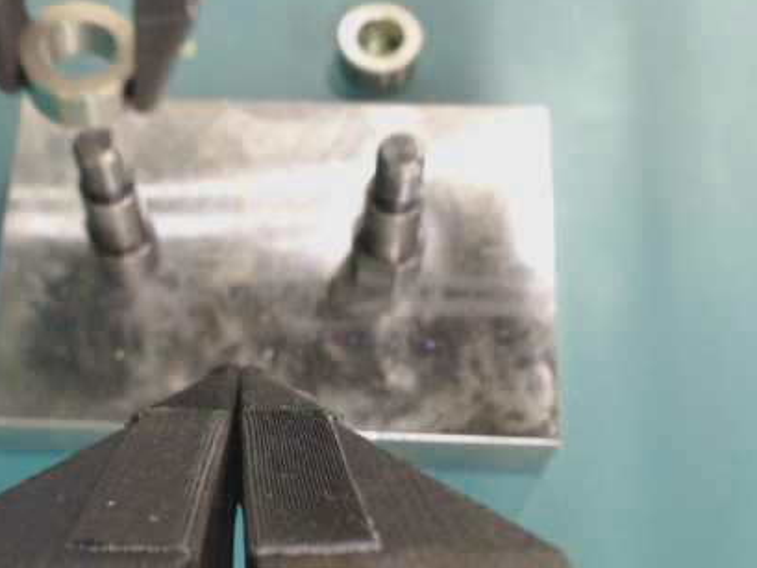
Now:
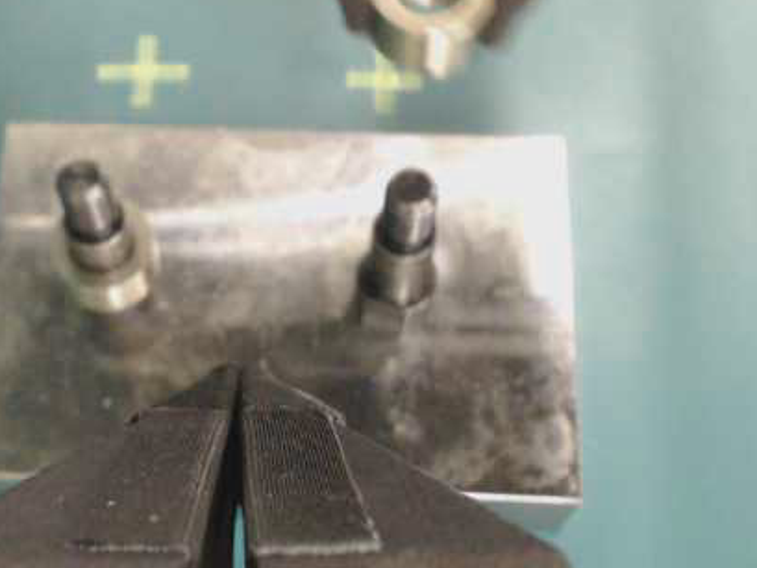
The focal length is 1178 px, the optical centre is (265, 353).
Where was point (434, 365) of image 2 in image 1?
[424, 319]
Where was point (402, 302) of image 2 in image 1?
[394, 259]
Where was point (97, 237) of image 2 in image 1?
[110, 198]
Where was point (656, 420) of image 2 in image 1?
[632, 371]
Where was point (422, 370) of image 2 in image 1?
[413, 324]
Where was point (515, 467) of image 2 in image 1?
[499, 411]
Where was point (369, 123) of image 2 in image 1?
[363, 93]
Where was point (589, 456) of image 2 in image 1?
[570, 403]
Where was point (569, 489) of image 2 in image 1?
[549, 431]
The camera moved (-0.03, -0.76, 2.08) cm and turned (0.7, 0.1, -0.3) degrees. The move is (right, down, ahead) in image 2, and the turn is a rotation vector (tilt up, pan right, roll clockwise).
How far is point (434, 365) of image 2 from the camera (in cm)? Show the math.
Match in image 1: (424, 319)
Lens distortion: small
Without the rotation = (424, 319) rotated by (-0.7, -0.1, 0.3) degrees = (422, 334)
Parallax in y = 334 − 365 = -31 px
Pixels from centre = 334 − 353 = -19 px
Depth = (focal length × move down − pixels from centre × move ahead) / parallax = (1178 × (-0.76) − (-19) × 2.08) / (-31) = (-895.28 − (-39.52)) / (-31) = -855.76 / (-31) = 27.6 cm
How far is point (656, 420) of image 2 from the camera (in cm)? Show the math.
Match in image 1: (632, 371)
Lens distortion: small
Without the rotation = (632, 371) rotated by (-0.7, -0.1, 0.3) degrees = (630, 387)
Parallax in y = 387 − 420 = -33 px
Pixels from centre = 387 − 353 = 34 px
Depth = (focal length × move down − pixels from centre × move ahead) / parallax = (1178 × (-0.76) − 34 × 2.08) / (-33) = (-895.28 − 70.72) / (-33) = -966 / (-33) = 29.3 cm
